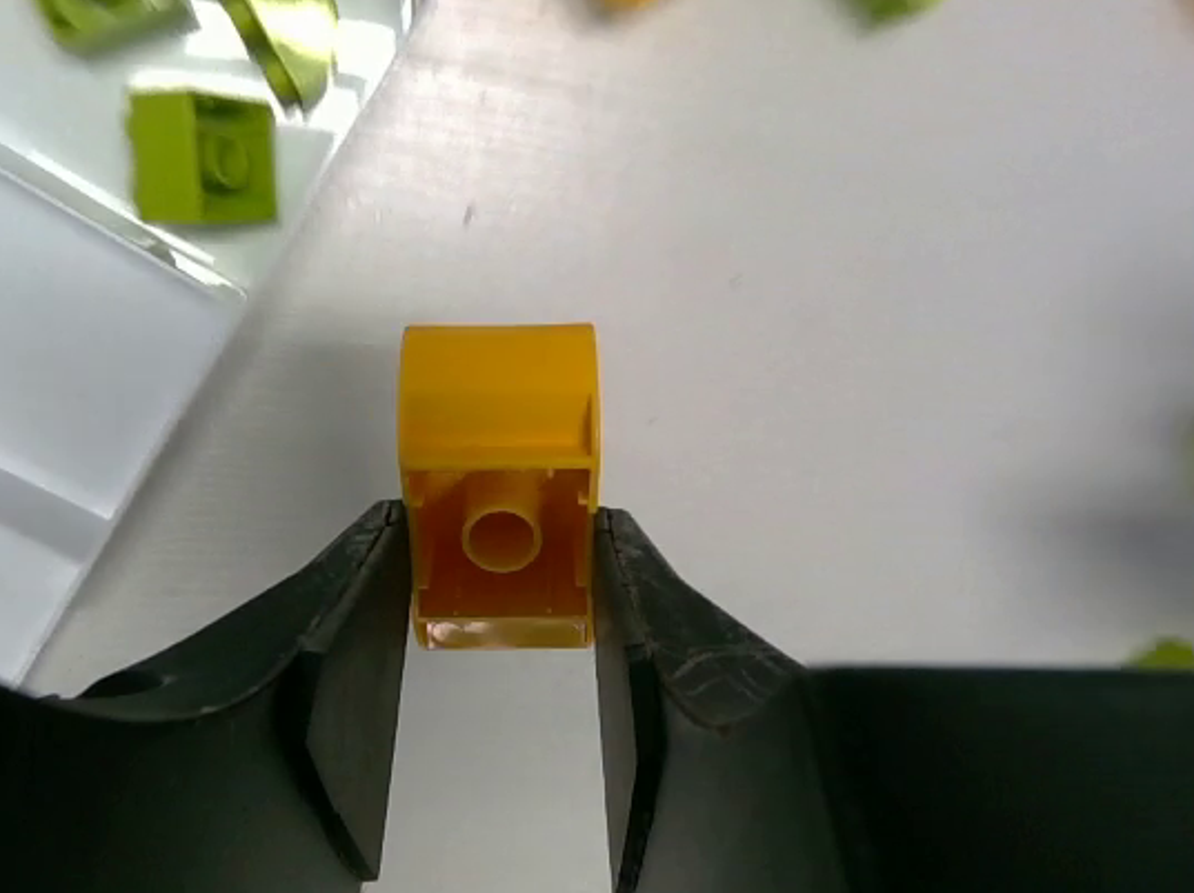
**Suppose the green brick seen at (203, 147) moved straight down the image without any sideways drift. Would it end up in the left half of the frame?**
Yes.

**Is the claim 'the green brick seen at (203, 147) is nearer the camera than the orange lego seen at (499, 403)' false?**
Yes.

**If the picture were mirrored horizontally, on which side of the green brick seen at (203, 147) would the orange lego seen at (499, 403) show up, left or right?**
Left.

